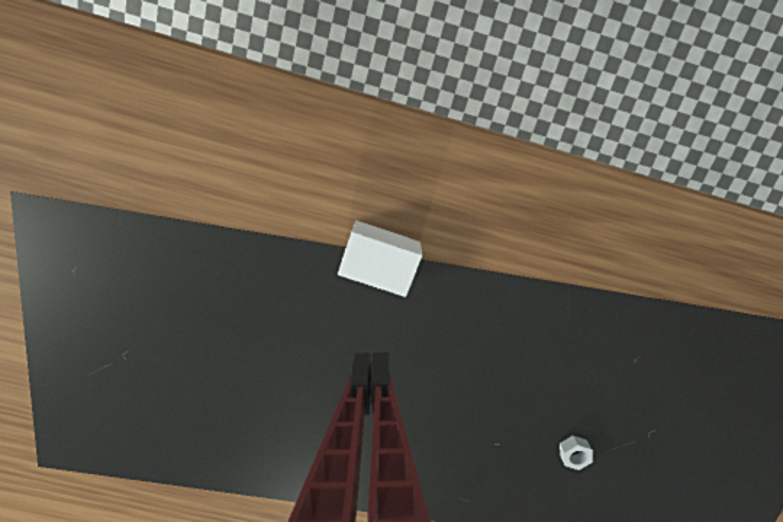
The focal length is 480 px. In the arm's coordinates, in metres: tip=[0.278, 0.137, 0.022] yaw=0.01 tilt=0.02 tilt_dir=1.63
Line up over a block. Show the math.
Block: pixel (380, 258)
Where the gripper would land: (380, 260)
Error right in the picture ~ 0.000 m
Error up in the picture ~ 0.001 m
Picture right, in the arm's axes = (cos(yaw), sin(yaw)) = (cos(0.01), sin(0.01)) = (1.000, 0.010)
Picture up, in the arm's axes = (-sin(yaw), cos(yaw)) = (-0.010, 1.000)
Move = error right * picture right + error up * picture up = 0.000 * (1.000, 0.010) + 0.001 * (-0.010, 1.000) = (0.000, 0.001) m
New position = tip + move = (0.278, 0.137) + (0.000, 0.001) = (0.278, 0.138) m
Length of the move = sqrt(0.000**2 + 0.001**2) = 0.001 m
Lined up before the move (within 0.02 m)? 0.001 < 0.02, so yes
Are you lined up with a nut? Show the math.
Nut: pixel (579, 457)
Where the gripper would land: (380, 260)
Error right in the picture ~ 0.136 m
Error up in the picture ~ -0.163 m
Picture right, in the arm's axes = (cos(yaw), sin(yaw)) = (cos(0.01), sin(0.01)) = (1.000, 0.010)
Picture up, in the arm's axes = (-sin(yaw), cos(yaw)) = (-0.010, 1.000)
Move = error right * picture right + error up * picture up = 0.136 * (1.000, 0.010) + (-0.163) * (-0.010, 1.000) = (0.138, -0.162) m
New position = tip + move = (0.278, 0.137) + (0.138, -0.162) = (0.416, -0.025) m
Length of the move = sqrt(0.138**2 + (-0.162)**2) = 0.213 m
Lined up (within 0.02 m)? 0.213 >= 0.02, so no
